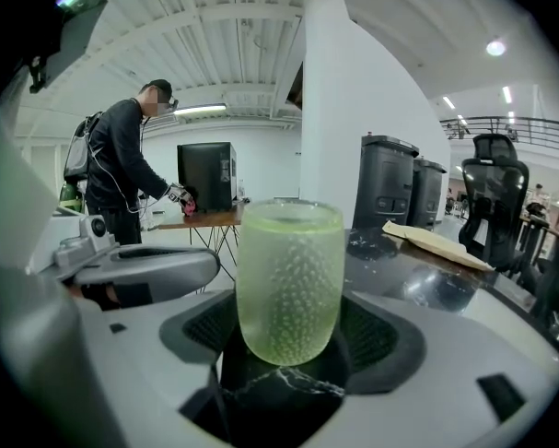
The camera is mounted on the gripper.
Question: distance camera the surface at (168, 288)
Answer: 75 mm

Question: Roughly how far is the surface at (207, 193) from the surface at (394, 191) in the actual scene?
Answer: 1354 mm

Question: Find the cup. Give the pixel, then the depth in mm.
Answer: (289, 279), 55 mm

